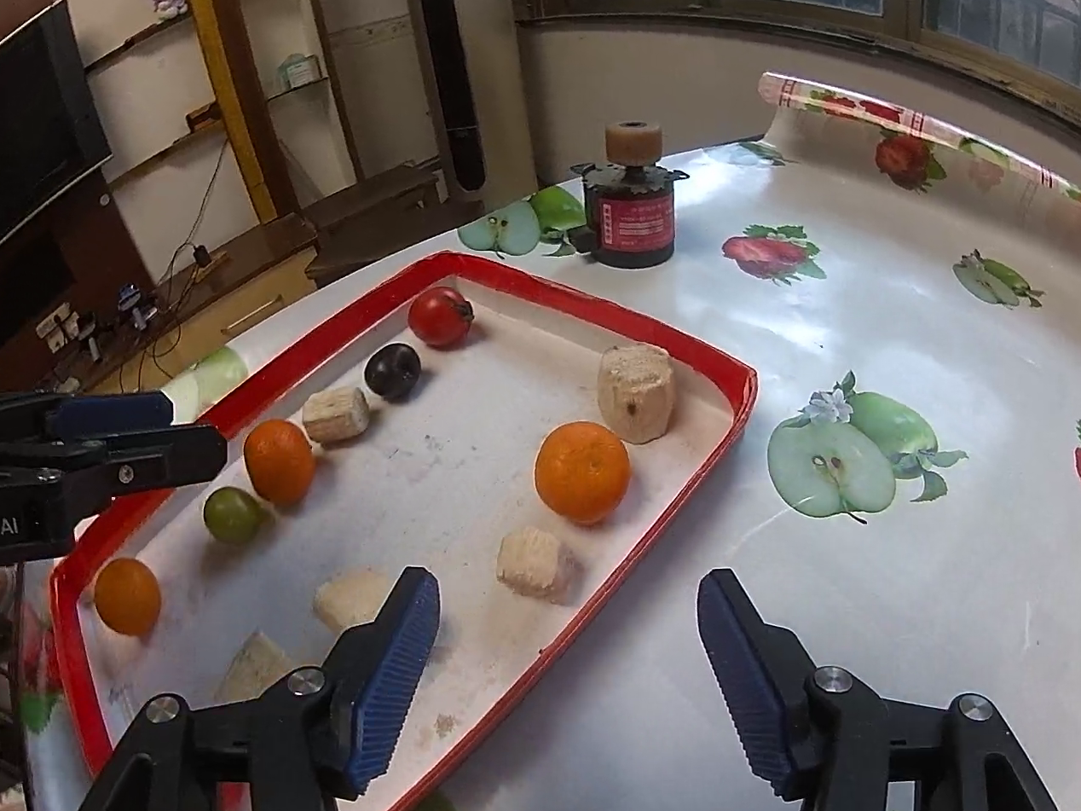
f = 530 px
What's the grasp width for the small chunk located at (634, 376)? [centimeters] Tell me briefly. The width of the small chunk located at (634, 376) is 3.1 cm.
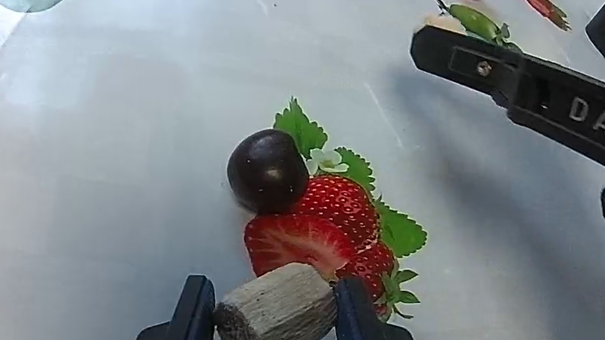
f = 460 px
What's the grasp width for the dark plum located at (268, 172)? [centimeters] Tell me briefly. The width of the dark plum located at (268, 172) is 2.6 cm.
